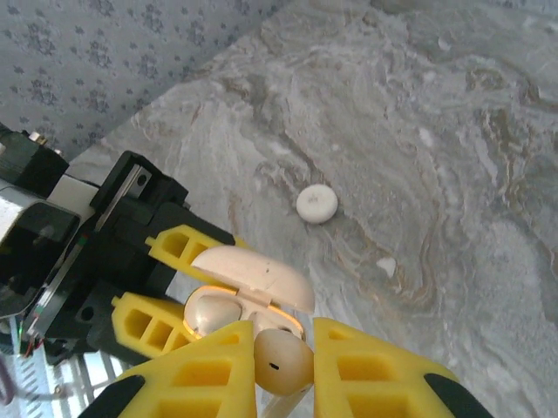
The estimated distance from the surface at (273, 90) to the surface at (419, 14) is 10.7 inches.
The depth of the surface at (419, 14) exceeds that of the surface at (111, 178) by 15.2 inches.
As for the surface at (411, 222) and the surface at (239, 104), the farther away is the surface at (239, 104).
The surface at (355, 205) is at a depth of 16.0 inches.
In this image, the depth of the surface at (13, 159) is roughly 4.3 inches.
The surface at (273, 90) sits 22.0 inches from the camera.
